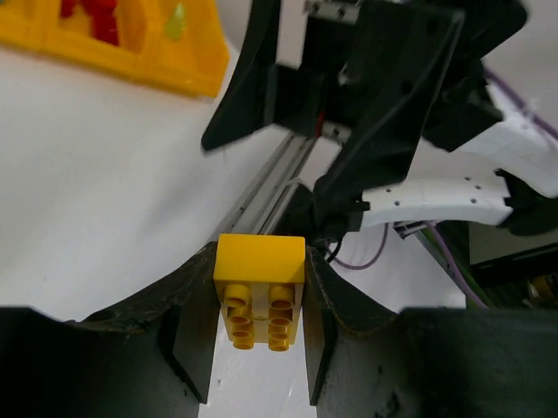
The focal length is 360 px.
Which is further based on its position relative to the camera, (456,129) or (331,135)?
(456,129)

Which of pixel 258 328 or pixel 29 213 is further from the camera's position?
pixel 29 213

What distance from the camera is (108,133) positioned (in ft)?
1.492

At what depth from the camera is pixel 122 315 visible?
7.3 centimetres

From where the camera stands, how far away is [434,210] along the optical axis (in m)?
0.488

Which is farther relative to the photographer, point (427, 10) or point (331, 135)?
point (331, 135)

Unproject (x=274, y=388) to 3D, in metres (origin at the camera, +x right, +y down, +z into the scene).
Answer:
(-0.007, 0.241, 0.471)

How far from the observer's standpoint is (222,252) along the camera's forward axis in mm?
126

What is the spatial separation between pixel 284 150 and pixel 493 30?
47.1 cm

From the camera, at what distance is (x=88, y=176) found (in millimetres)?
416

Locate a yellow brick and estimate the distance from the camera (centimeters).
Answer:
[259, 291], 12.6 centimeters

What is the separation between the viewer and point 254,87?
254 millimetres

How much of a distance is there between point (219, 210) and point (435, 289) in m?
0.616

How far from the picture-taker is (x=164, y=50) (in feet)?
1.889

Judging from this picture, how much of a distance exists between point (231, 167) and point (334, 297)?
0.506 metres

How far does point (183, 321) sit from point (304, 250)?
0.059 metres

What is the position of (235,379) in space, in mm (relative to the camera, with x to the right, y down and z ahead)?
(-53, 212, 436)

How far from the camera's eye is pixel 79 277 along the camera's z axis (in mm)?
368
